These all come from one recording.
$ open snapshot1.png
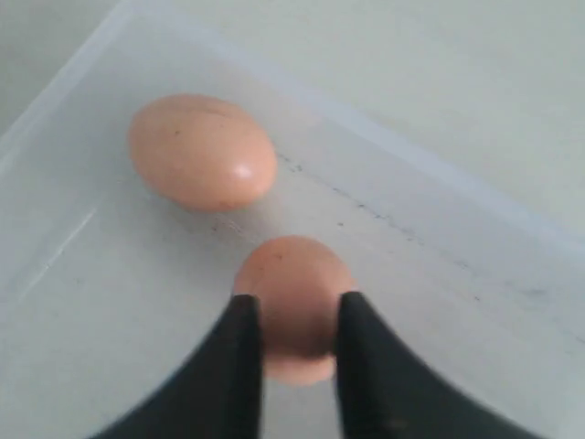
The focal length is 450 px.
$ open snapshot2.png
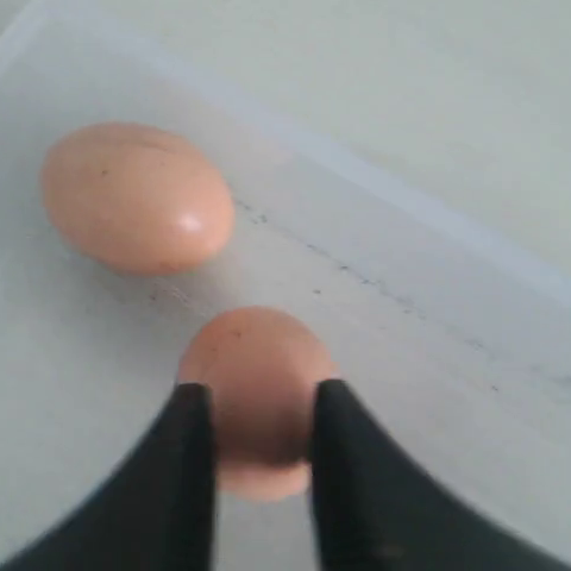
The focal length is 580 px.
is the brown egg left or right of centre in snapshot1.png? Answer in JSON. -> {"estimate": "left"}
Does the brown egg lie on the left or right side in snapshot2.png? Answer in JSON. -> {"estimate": "left"}
